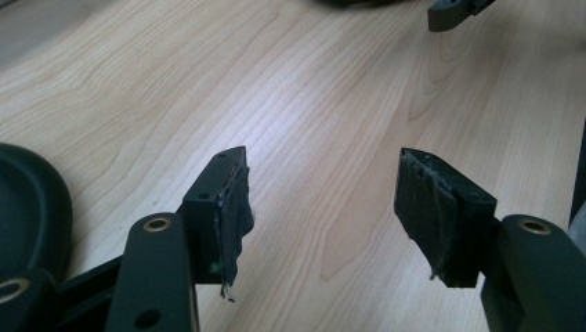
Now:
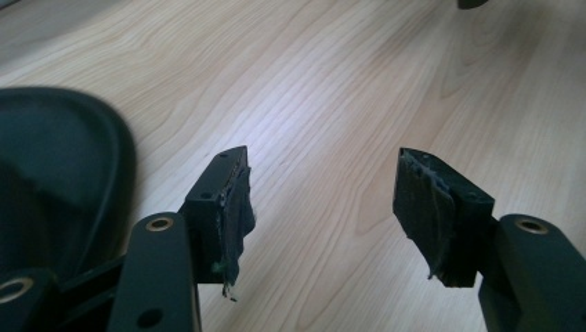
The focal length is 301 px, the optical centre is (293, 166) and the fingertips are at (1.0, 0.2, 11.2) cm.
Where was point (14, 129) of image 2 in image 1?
out of view
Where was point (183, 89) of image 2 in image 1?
[129, 129]
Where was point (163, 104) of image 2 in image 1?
[107, 148]
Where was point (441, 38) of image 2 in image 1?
[408, 54]
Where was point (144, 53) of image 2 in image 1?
[85, 91]
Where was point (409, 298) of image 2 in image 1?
out of view
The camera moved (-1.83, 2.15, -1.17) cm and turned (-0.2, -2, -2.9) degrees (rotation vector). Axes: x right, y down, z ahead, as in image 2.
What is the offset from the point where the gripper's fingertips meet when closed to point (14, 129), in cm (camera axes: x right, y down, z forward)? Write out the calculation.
Match in image 1: out of view, so can't triangulate
Depth ≈ 14.9 cm
Right of the camera = (x − centre x) × depth ÷ focal length = (14 − 293) × 14.9 ÷ 301 = -13.8 cm
Down from the camera = (y − centre y) × depth ÷ focal length = (129 − 166) × 14.9 ÷ 301 = -1.8 cm
From the fingertips = (right, down, depth) − fingertips = (-13.8, -1.8, 14.9) − (1.0, 0.2, 11.2) = (-14.8, -2.0, 3.7) cm
Is that point where the fingertips would close? no
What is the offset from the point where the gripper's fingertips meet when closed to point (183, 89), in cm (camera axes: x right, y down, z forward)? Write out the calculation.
Match in image 1: (129, 129)
Lens distortion: small
Without the rotation = (129, 129) rotated by (0.2, 2, 2.9) degrees = (144, 121)
Shift in x = 144 − 183 = -39 px
Pixels from centre = 144 − 293 = -149 px
Depth = (focal length × move right − pixels from centre × move ahead) ÷ shift = (301 × (-1.83) − (-149) × (-1.17)) ÷ (-39) = (-550.83 − 174.33) ÷ (-39) = -725.16 ÷ (-39) = 18.6 cm
Right of the camera = (x − centre x) × depth ÷ focal length = (183 − 293) × 18.6 ÷ 301 = -6.8 cm
Down from the camera = (y − centre y) × depth ÷ focal length = (89 − 166) × 18.6 ÷ 301 = -4.8 cm
From the fingertips = (right, down, depth) − fingertips = (-6.8, -4.8, 18.6) − (1.0, 0.2, 11.2) = (-7.8, -5.0, 7.4) cm
Is that point where the fingertips would close? no
